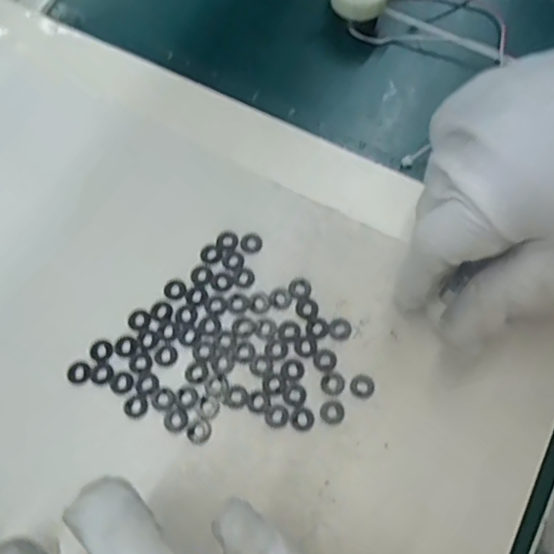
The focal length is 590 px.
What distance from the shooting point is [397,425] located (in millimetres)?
255

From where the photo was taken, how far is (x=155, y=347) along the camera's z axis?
27.0 centimetres

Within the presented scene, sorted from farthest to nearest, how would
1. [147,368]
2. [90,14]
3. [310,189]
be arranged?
[90,14] → [310,189] → [147,368]

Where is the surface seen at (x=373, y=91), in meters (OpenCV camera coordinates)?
(0.052, -0.100, 0.321)

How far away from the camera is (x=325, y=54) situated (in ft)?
1.080

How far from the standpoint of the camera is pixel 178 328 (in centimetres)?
27.3

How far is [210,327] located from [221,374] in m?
0.023

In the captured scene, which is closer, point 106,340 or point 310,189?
point 106,340

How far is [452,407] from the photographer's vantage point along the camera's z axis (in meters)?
0.259

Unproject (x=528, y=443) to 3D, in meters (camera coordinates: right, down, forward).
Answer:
(0.109, 0.072, 0.255)

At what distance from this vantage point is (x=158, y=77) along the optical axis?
0.326 m

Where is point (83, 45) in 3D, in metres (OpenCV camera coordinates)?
(-0.109, -0.131, 0.333)

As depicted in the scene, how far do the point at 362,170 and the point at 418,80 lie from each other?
0.066m

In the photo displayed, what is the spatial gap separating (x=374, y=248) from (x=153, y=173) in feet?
0.391

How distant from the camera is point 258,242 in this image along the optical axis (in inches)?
11.36

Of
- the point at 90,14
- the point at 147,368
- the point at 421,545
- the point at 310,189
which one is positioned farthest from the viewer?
the point at 90,14

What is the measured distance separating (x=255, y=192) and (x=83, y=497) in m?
0.166

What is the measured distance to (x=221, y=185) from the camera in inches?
11.78

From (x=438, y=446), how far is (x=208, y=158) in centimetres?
17.8

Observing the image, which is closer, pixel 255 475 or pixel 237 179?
pixel 255 475

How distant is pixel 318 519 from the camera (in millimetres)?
243

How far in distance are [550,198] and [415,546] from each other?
14.5 cm

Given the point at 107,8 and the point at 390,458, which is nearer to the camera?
the point at 390,458
